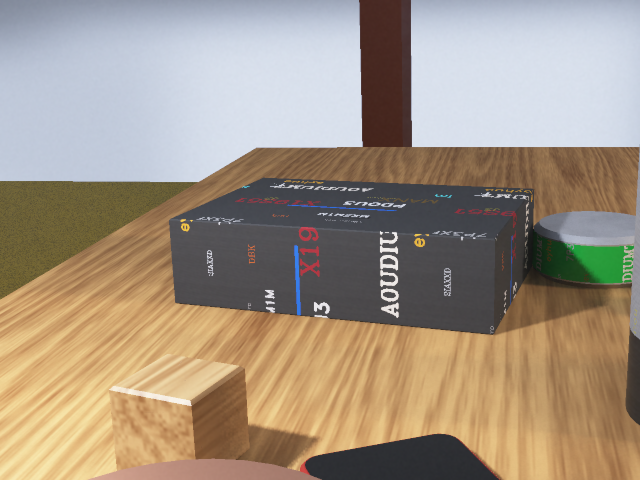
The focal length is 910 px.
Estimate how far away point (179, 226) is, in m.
0.585
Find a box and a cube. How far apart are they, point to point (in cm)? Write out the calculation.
Box: at (358, 252), depth ≈ 54.4 cm
Cube: at (180, 412), depth ≈ 35.8 cm
Difference across the image ≈ 9.9 cm
Depth difference = 54.4 − 35.8 = 18.6 cm
Distance = √(difference across the image² + depth difference²) = √(9.9² + 18.6²) = 21.1 cm
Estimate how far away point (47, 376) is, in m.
0.489
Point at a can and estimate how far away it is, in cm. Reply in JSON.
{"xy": [585, 249], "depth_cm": 59.5}
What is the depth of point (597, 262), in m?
0.594
